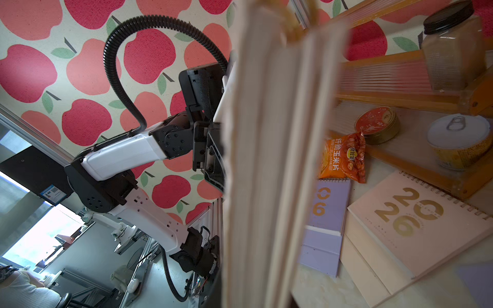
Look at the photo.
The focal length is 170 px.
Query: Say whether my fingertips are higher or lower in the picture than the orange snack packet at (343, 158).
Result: lower
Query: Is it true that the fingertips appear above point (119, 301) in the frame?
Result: yes
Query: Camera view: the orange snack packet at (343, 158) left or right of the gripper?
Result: right
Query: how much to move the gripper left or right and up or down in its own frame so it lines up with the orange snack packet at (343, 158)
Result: right by 9.7 in, then down by 5.3 in
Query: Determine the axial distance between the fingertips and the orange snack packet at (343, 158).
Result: 13.1 in
